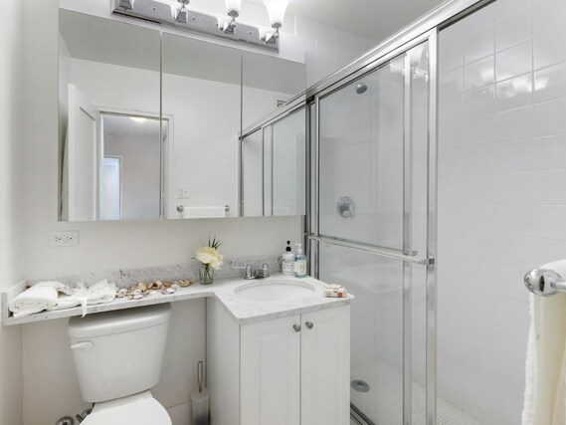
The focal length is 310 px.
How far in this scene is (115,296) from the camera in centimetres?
136

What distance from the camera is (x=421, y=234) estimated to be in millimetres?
1206

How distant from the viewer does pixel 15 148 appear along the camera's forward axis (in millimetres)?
1232

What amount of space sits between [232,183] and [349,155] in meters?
0.64

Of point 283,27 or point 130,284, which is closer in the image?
point 130,284

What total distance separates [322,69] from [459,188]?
44.7 inches

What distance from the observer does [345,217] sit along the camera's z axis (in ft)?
5.43

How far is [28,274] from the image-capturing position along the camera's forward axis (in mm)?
1341

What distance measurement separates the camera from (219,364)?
1469 millimetres

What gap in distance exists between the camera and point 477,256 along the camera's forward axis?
1.76 m

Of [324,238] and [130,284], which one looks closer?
[130,284]

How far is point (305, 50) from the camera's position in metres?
1.97

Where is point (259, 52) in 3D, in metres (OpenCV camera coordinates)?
(-0.14, -0.92, 1.77)

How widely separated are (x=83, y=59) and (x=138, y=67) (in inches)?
9.0

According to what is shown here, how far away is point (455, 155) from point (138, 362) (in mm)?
1991

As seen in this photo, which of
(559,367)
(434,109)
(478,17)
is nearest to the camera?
(559,367)

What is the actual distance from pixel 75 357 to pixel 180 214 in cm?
74

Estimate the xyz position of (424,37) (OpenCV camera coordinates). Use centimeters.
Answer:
(51, -63, 114)

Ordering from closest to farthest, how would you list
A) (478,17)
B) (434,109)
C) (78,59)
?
(434,109), (78,59), (478,17)

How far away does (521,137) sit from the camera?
1.56 meters

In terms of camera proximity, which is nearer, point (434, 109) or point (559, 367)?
point (559, 367)

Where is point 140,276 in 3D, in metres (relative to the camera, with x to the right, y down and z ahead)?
(-0.72, 0.32, 1.54)

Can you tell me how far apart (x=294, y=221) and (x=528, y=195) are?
47.0 inches
